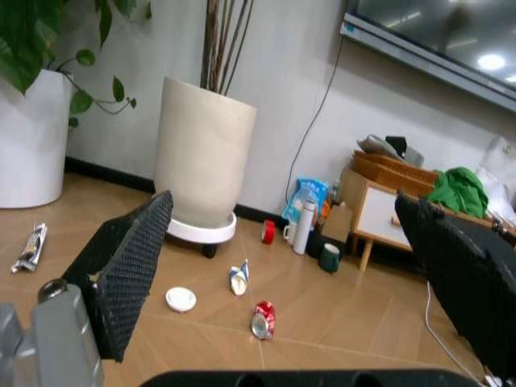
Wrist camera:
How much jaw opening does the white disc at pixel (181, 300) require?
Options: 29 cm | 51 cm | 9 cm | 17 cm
9 cm
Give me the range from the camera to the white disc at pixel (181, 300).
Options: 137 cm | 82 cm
82 cm
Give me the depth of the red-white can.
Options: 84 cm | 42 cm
84 cm
